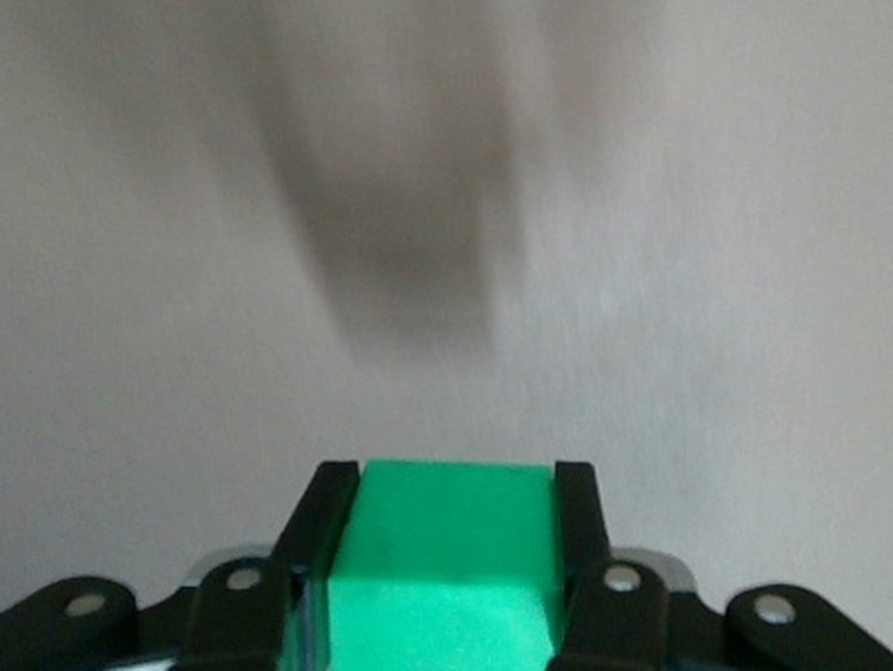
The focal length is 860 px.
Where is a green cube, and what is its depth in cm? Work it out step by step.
Pixel: (447, 567)
Edge pixels: (329, 603), (560, 603)
Size in the image = 560 - 329 = 231 px
Physical size ≈ 3.1 cm
Depth = focal length × physical size / size in the image = 860 × 3.1 / 231 = 11.5 cm
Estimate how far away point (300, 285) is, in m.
0.19
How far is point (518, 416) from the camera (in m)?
0.20
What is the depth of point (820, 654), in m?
0.10
